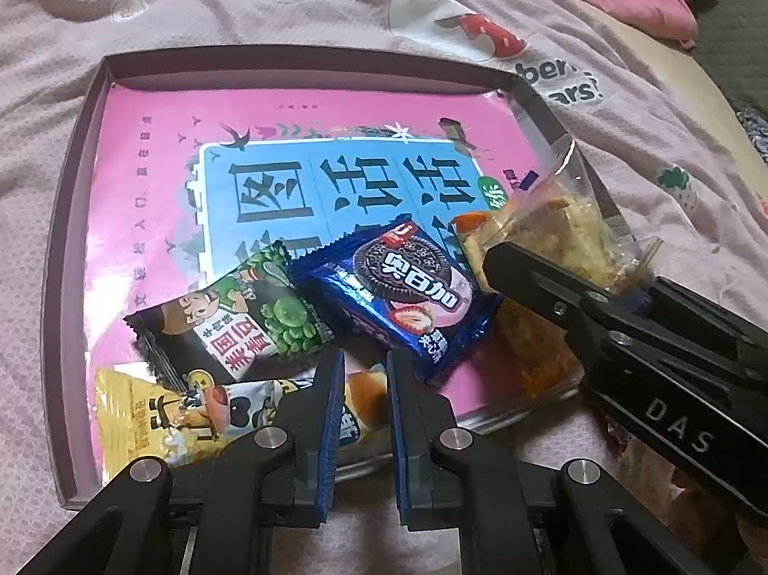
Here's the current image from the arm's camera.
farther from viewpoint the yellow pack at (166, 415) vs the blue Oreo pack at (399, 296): the blue Oreo pack
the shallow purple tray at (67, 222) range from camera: 13.7 centimetres
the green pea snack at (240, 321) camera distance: 13.9 centimetres
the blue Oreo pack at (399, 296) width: 6.8 centimetres
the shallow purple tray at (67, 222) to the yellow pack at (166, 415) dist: 9.8 centimetres
